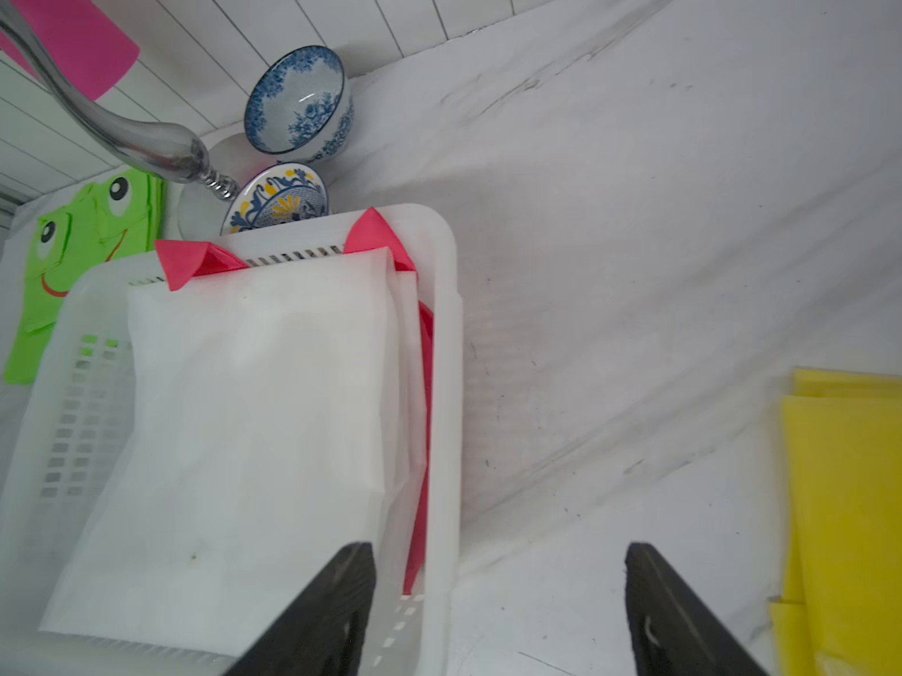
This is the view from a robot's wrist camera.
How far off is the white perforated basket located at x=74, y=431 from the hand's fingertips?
The white perforated basket located at x=74, y=431 is 14.6 inches away.
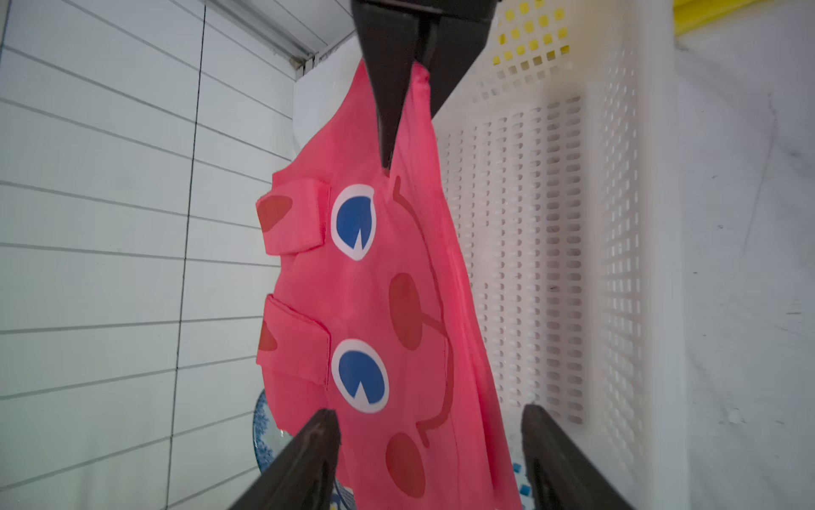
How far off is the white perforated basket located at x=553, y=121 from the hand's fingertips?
The white perforated basket located at x=553, y=121 is 9.8 inches away.
